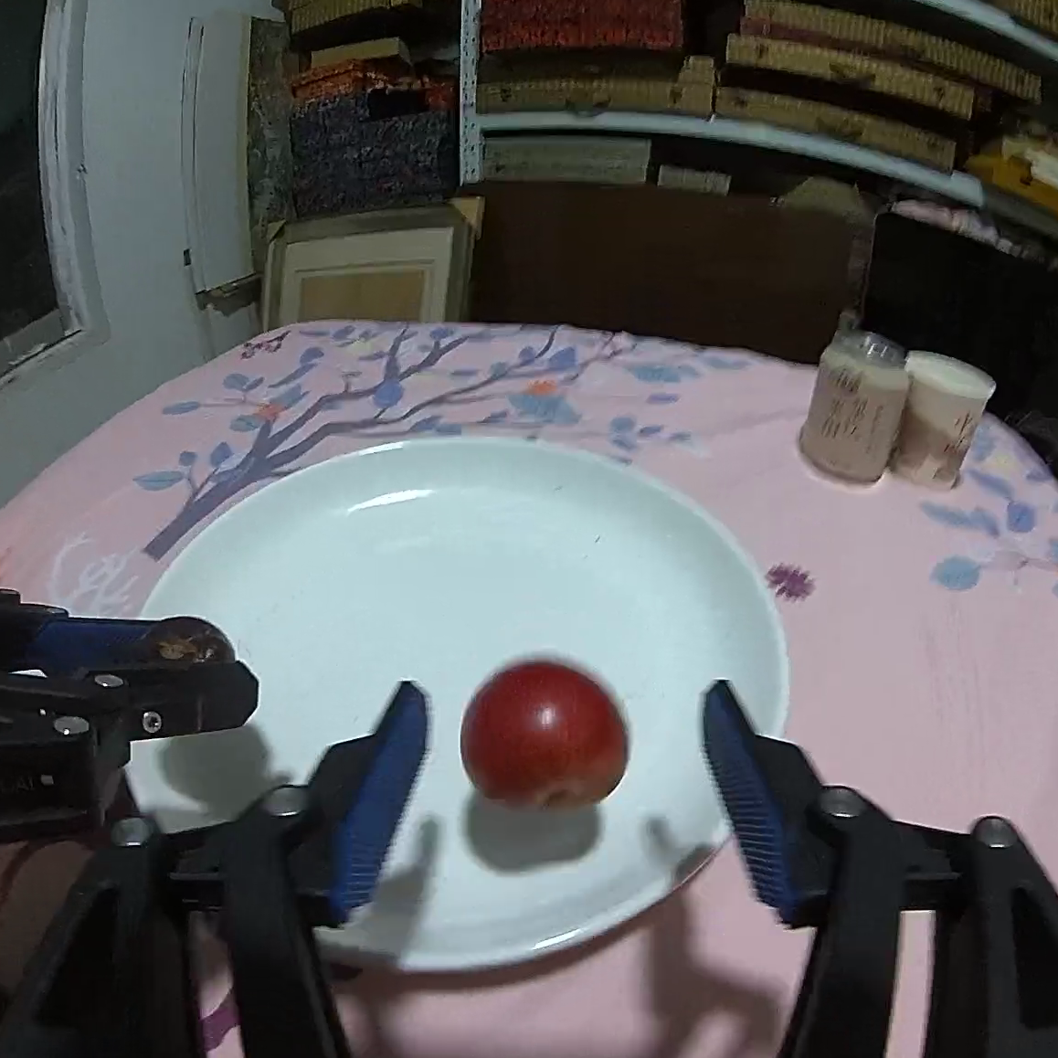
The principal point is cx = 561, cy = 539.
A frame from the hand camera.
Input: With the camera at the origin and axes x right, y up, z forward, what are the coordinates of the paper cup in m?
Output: (0.248, 0.104, 0.297)
